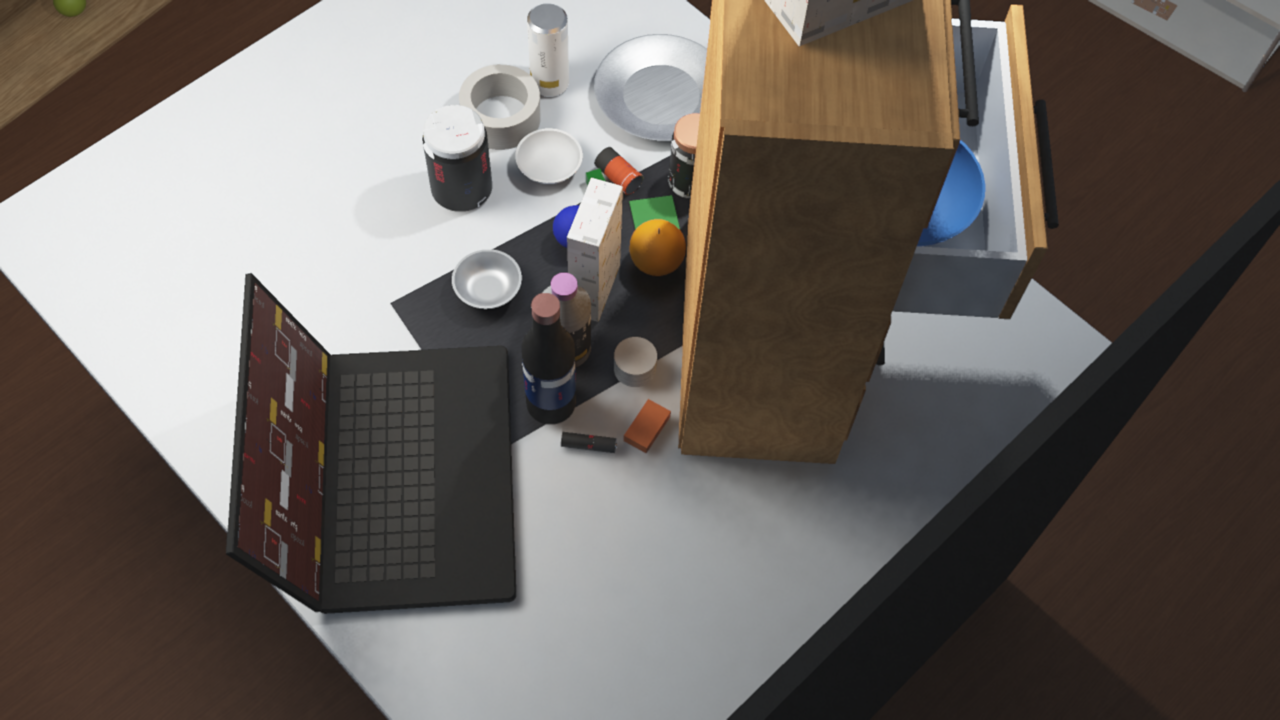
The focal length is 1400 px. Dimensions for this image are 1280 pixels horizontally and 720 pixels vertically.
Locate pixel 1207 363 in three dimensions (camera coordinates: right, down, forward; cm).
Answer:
(106.0, 0.7, 261.2)

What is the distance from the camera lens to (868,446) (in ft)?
5.51

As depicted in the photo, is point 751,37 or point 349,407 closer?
point 751,37

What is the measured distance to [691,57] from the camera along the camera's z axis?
1942mm

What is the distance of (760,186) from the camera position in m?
1.18

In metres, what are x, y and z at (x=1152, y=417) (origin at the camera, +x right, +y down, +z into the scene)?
(0.936, 0.105, 2.554)

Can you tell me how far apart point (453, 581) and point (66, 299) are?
2.049ft

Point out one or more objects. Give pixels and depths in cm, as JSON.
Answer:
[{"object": "tile", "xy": [653, 210], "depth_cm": 182.7}]

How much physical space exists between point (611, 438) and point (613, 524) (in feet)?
0.34

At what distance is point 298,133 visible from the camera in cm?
187.5

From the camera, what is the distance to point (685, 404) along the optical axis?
156.6 cm

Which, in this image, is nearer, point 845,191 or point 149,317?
point 845,191

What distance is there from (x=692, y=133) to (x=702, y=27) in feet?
0.98

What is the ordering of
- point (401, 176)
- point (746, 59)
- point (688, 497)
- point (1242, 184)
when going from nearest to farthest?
1. point (746, 59)
2. point (688, 497)
3. point (401, 176)
4. point (1242, 184)

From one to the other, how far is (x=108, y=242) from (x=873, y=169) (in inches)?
42.31

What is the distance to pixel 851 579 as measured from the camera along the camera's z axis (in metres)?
1.60

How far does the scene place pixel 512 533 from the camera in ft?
5.24

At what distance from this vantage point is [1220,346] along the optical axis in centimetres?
263.0
